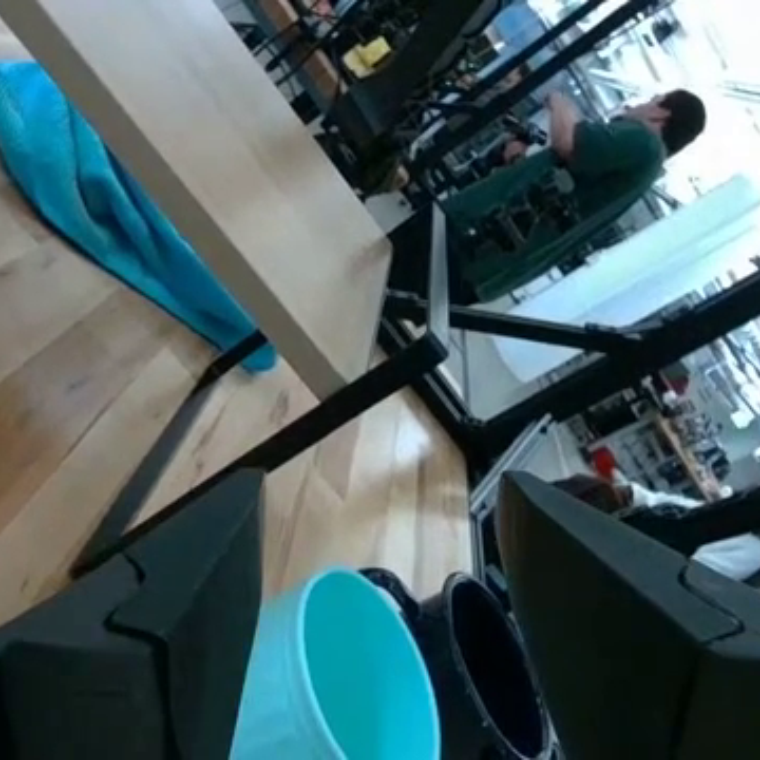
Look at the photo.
The black mug @ <488, 668> sideways from the fingers: how far? Say it as you would aloud.
Right seventy-nine millimetres.
What is the blue cloth @ <70, 178>'s position relative to the fingertips, in the tool frame? Say it as you would aloud.
Left one hundred seventy-two millimetres; up thirty-two millimetres; forward three hundred forty millimetres.
What's the camera depth reading for the black mug @ <488, 668>? Say it as you would aloud.
Three hundred ninety-two millimetres.
